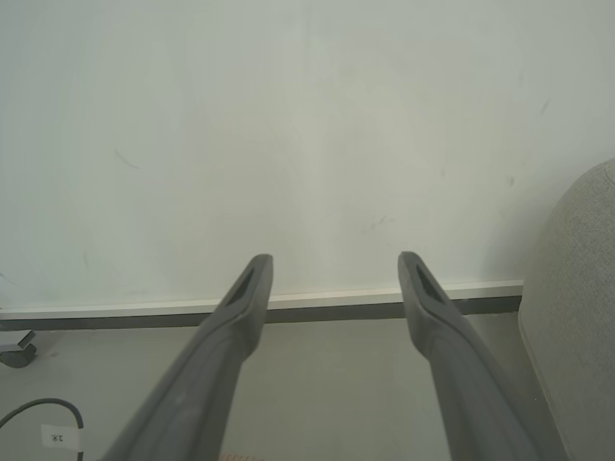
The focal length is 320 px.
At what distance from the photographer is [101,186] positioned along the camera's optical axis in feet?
1.721

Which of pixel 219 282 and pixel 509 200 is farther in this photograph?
pixel 219 282

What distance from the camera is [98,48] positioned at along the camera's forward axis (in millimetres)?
415

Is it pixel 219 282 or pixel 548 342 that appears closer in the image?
pixel 548 342

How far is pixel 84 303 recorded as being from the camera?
0.701 metres

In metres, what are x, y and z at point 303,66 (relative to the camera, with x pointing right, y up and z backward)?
(-0.003, 0.184, -0.367)

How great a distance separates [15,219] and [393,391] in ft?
2.346

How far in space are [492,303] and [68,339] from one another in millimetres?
880

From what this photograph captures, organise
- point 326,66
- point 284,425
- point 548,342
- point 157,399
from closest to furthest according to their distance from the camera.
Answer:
point 157,399 → point 548,342 → point 326,66 → point 284,425

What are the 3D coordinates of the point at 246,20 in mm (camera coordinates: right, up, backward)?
(-64, 225, -360)

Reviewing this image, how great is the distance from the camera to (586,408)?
195 mm

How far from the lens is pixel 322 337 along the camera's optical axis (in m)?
0.553

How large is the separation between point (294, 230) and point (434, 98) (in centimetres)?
26.0

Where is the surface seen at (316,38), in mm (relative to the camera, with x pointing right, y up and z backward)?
(10, 206, -350)

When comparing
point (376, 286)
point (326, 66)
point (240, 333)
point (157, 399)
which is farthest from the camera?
point (376, 286)

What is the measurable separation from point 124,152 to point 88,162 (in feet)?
0.227

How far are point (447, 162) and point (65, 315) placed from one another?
2.697ft

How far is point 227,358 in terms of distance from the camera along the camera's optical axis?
2.98 inches

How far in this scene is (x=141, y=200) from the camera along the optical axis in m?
0.522

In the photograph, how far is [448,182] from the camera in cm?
39.0

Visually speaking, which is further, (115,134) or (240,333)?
(115,134)

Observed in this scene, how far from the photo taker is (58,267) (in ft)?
2.145

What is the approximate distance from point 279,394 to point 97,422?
1.046ft
